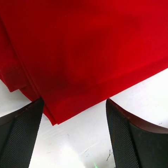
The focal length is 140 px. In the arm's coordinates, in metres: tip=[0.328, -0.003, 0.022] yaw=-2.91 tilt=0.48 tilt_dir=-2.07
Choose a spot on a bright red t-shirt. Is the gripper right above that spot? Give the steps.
Bright red t-shirt: pixel (89, 52)
Going straight down, the gripper lands at: (71, 95)
Error right in the picture ≈ 0.021 m
Error up in the picture ≈ 0.047 m
Picture right, in the arm's axes = (cos(yaw), sin(yaw)) = (cos(-2.91), sin(-2.91)) = (-0.973, -0.230)
Picture up, in the arm's axes = (-sin(yaw), cos(yaw)) = (0.230, -0.973)
Move = error right × picture right + error up × picture up = 0.021 × (-0.973, -0.230) + 0.047 × (0.230, -0.973) = (-0.010, -0.051) m
New position = tip + move = (0.328, -0.003) + (-0.010, -0.051) = (0.318, -0.054) m
Length of the move = √((-0.010)² + (-0.051)²) = 0.052 m
Lined up (within 0.02 m)? 0.052 ≥ 0.02, so no
